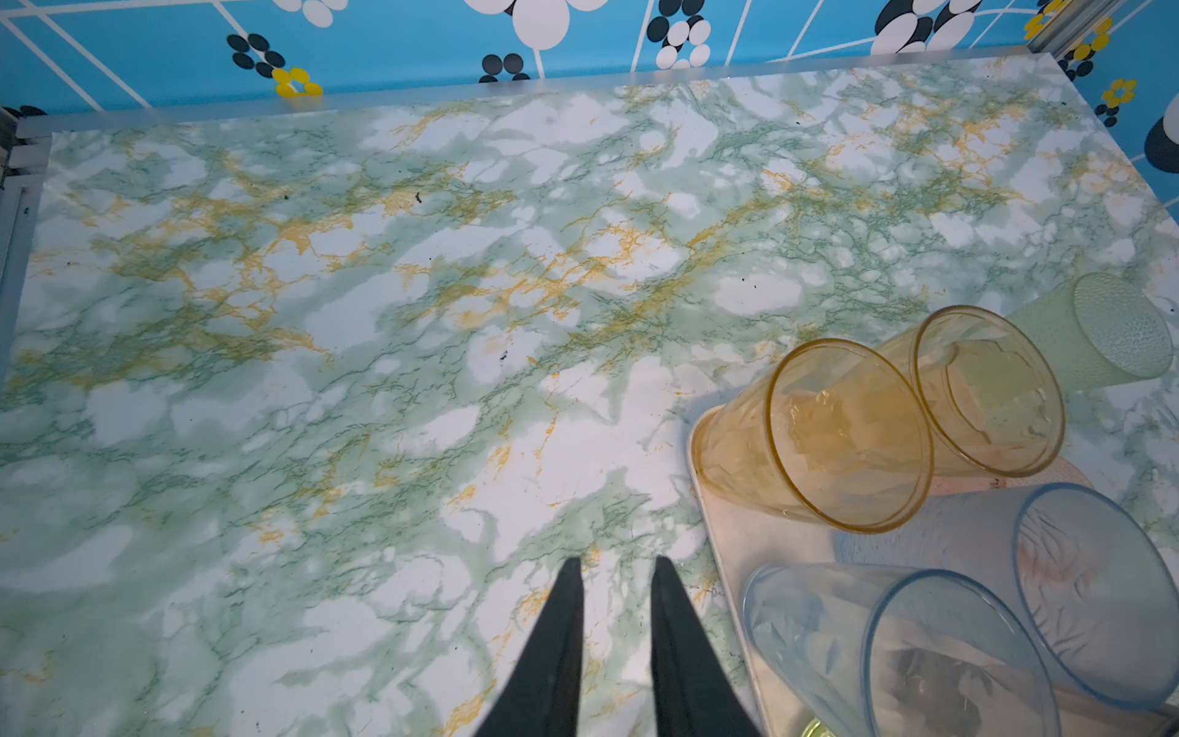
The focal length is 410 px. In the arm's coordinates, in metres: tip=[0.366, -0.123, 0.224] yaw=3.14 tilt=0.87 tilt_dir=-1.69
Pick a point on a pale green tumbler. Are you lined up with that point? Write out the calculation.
Pale green tumbler: at (1095, 326)
Going straight down, the gripper lands at: (569, 543)
Error right in the image ≈ 0.357 m
Error up in the image ≈ 0.128 m
Image right, in the arm's axes = (cos(yaw), sin(yaw)) = (cos(3.14), sin(3.14)) = (-1.000, 0.002)
Image up, in the arm's axes = (-sin(yaw), cos(yaw)) = (-0.002, -1.000)
Move = error right · image right + error up · image up = 0.357 · (-1.000, 0.002) + 0.128 · (-0.002, -1.000) = (-0.357, -0.127) m
Target = tip + move = (0.366, -0.123) + (-0.357, -0.127) = (0.009, -0.250) m
Distance to move = √((-0.357)² + (-0.127)²) = 0.379 m
Lined up (within 0.02 m)? 0.379 ≥ 0.02, so no
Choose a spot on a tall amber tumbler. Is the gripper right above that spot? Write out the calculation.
Tall amber tumbler: at (1009, 423)
Going straight down, the gripper lands at: (569, 543)
Error right in the image ≈ 0.233 m
Error up in the image ≈ 0.056 m
Image right, in the arm's axes = (cos(yaw), sin(yaw)) = (cos(3.14), sin(3.14)) = (-1.000, 0.002)
Image up, in the arm's axes = (-sin(yaw), cos(yaw)) = (-0.002, -1.000)
Move = error right · image right + error up · image up = 0.233 · (-1.000, 0.002) + 0.056 · (-0.002, -1.000) = (-0.233, -0.056) m
Target = tip + move = (0.366, -0.123) + (-0.233, -0.056) = (0.133, -0.179) m
Distance to move = √((-0.233)² + (-0.056)²) = 0.240 m
Lined up (within 0.02 m)? 0.240 ≥ 0.02, so no
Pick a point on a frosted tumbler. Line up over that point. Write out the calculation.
Frosted tumbler: at (1046, 543)
Going straight down, the gripper lands at: (569, 543)
Error right in the image ≈ 0.259 m
Error up in the image ≈ -0.002 m
Image right, in the arm's axes = (cos(yaw), sin(yaw)) = (cos(3.14), sin(3.14)) = (-1.000, 0.002)
Image up, in the arm's axes = (-sin(yaw), cos(yaw)) = (-0.002, -1.000)
Move = error right · image right + error up · image up = 0.259 · (-1.000, 0.002) + (-0.002) · (-0.002, -1.000) = (-0.259, 0.003) m
Target = tip + move = (0.366, -0.123) + (-0.259, 0.003) = (0.107, -0.120) m
Distance to move = √((-0.259)² + 0.003²) = 0.259 m
Lined up before the move (within 0.02 m)? 0.259 ≥ 0.02, so no
